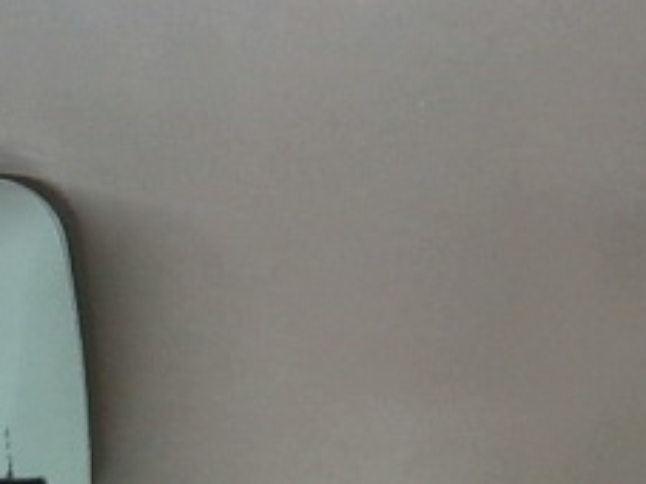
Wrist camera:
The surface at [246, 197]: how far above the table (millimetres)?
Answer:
0
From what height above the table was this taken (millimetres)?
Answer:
628
